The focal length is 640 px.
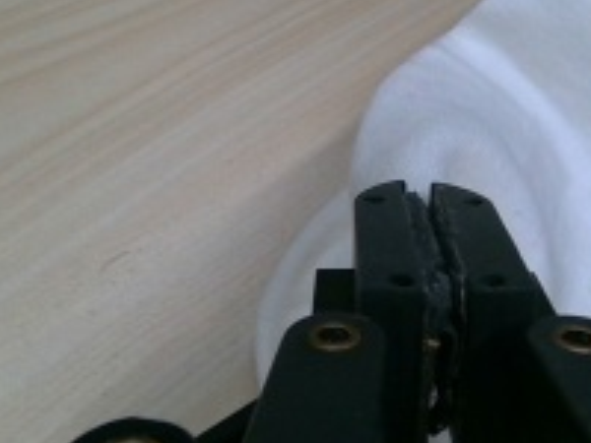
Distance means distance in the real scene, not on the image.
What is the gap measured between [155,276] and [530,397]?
12.9cm

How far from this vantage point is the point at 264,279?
0.18 m

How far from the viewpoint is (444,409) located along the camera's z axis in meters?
0.08

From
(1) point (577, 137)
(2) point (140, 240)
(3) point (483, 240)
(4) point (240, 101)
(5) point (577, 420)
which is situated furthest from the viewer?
(4) point (240, 101)

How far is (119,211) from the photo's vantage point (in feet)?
0.62

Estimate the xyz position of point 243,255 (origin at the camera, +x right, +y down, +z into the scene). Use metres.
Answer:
(-0.014, 0.010, 0.185)

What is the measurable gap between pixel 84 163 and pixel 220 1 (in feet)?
0.28

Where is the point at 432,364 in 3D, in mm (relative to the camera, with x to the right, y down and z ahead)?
(17, 18, 77)

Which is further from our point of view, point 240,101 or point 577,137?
point 240,101

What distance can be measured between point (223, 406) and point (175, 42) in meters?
0.13

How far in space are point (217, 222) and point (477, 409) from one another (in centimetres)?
12.5

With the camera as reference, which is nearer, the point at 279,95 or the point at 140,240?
the point at 140,240

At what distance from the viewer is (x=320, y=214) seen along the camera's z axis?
193 mm

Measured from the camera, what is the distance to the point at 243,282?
180 millimetres

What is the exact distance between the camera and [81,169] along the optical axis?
19.4 cm

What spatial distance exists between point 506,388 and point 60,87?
179 mm

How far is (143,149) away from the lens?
20.0 cm

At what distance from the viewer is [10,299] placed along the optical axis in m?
0.17

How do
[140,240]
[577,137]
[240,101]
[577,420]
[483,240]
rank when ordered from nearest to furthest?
[577,420] → [483,240] → [577,137] → [140,240] → [240,101]

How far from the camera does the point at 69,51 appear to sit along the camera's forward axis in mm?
218

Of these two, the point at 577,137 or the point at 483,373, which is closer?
the point at 483,373

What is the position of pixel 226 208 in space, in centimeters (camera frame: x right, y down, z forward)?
(-2.0, -0.4, 19.2)

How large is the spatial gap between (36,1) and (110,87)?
1.86 inches
